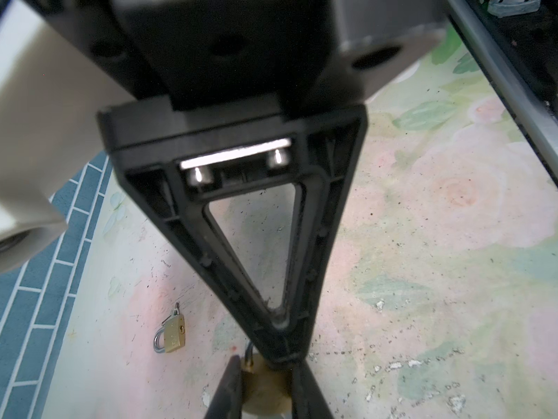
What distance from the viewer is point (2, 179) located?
0.211 ft

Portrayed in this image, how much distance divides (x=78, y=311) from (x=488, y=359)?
60.9 centimetres

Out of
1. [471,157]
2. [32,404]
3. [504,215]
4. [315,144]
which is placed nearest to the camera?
[315,144]

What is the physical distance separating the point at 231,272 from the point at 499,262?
189mm

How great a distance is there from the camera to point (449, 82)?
0.769ft

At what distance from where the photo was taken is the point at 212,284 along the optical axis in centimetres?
6.8

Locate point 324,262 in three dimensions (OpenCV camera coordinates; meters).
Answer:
(0.014, 0.016, 0.075)

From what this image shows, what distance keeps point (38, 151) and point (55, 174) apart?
0.038 feet

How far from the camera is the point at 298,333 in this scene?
0.08m

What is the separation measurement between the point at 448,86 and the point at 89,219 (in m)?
0.72

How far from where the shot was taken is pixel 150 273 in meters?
0.36

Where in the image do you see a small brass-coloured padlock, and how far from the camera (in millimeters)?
[268,389], 70 millimeters

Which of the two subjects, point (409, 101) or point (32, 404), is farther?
point (32, 404)

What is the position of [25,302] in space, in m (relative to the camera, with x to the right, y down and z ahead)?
(-0.496, 0.168, 0.416)

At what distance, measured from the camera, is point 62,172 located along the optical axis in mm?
78

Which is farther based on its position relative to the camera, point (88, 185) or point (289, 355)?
point (88, 185)

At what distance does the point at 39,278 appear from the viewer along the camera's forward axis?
44.6cm

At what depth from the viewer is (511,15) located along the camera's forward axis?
0.722 feet
